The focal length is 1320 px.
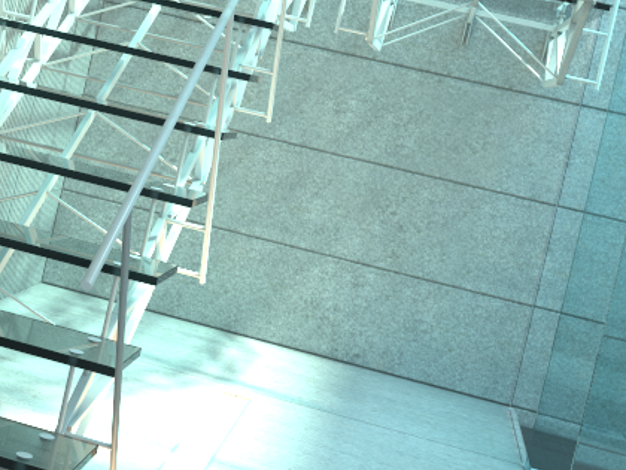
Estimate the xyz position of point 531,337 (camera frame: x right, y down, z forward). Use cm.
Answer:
(81, 37, 511)

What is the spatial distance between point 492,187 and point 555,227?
32cm

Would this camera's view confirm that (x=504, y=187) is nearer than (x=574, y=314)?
No

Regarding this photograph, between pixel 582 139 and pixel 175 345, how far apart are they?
167cm

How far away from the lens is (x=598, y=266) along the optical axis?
378 cm

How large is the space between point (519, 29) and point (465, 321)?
1.17 metres

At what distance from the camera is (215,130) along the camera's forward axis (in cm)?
310

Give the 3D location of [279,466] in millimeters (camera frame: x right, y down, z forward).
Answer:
(-99, 644, 3820)

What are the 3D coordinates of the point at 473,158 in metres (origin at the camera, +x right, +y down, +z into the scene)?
(0.63, -0.30, 5.31)

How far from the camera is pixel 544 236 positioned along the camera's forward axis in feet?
17.4

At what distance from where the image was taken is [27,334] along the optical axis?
2768 mm

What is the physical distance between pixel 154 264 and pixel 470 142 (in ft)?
8.20

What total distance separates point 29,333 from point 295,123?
8.90ft

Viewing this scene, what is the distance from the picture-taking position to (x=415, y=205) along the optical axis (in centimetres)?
535

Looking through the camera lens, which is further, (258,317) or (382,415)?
(258,317)

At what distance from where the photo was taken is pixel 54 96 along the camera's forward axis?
11.0ft

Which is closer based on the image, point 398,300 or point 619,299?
point 619,299

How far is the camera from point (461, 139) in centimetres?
531

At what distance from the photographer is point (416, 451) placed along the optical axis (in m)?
4.36

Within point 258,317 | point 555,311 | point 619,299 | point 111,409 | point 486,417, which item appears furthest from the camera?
point 258,317

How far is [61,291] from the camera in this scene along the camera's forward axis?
5448mm

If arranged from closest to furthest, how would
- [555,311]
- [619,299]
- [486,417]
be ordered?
[619,299], [555,311], [486,417]

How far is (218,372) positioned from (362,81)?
1.35 m
